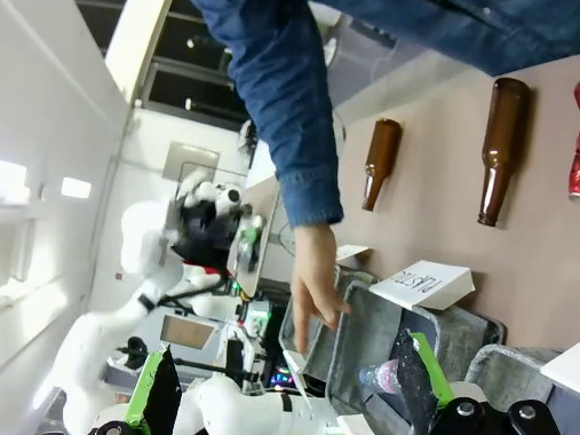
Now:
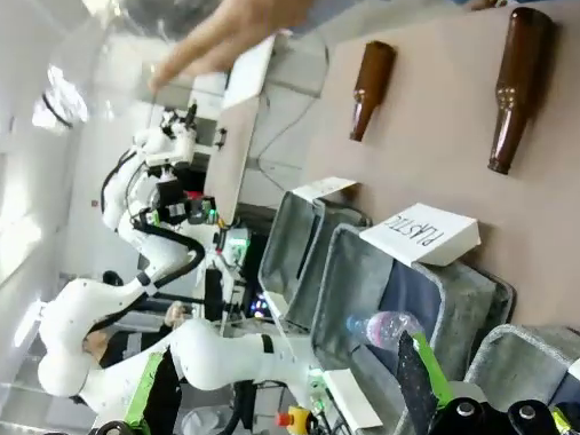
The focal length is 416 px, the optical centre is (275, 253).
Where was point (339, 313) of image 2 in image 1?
[353, 365]
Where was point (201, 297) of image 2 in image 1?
[223, 366]
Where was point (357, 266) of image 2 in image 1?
[369, 320]
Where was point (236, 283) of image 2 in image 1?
[257, 355]
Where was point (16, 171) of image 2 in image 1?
[44, 237]
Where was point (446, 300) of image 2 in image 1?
[441, 333]
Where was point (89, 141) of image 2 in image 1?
[116, 216]
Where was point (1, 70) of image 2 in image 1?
[34, 138]
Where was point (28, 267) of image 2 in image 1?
[51, 331]
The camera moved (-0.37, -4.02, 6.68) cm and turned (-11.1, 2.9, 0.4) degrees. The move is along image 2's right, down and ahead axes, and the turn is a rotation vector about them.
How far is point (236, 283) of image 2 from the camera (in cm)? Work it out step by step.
In image 1: (257, 355)
Lens distortion: small
Without the rotation = (257, 355) rotated by (11.1, -2.9, -0.4) degrees = (237, 273)
Parallax in y = 273 - 283 = -10 px
Pixels from centre = 273 - 253 = 20 px
Depth = (focal length * move down - pixels from centre * move ahead) / parallax = (416 * (-4.02) - 20 * 6.68) / (-10) = (-1672.32 - 133.6) / (-10) = -1805.92 / (-10) = 180.6 cm
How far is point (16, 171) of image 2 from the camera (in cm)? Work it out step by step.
In image 1: (44, 237)
Lens distortion: too large to triangulate
Estimated depth ~ 284.1 cm
